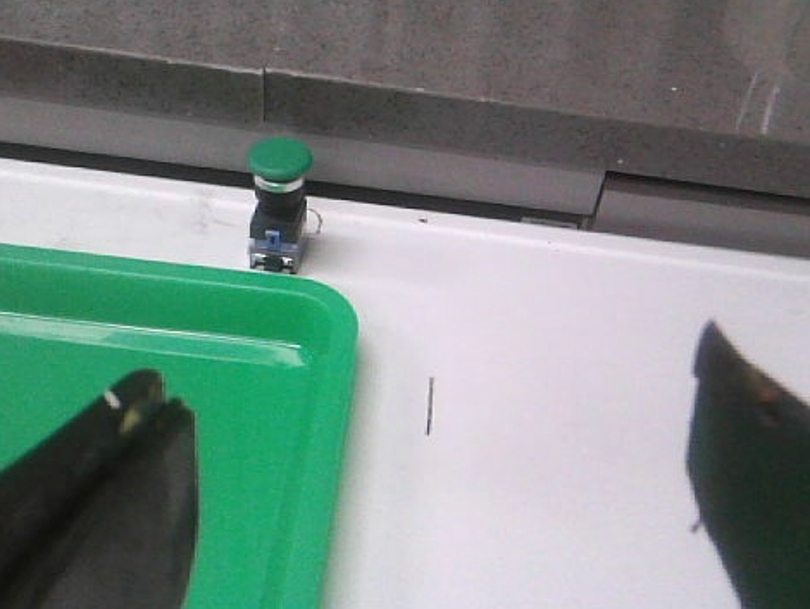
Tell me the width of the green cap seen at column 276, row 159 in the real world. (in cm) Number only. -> 3.6
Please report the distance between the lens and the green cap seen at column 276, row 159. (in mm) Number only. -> 483
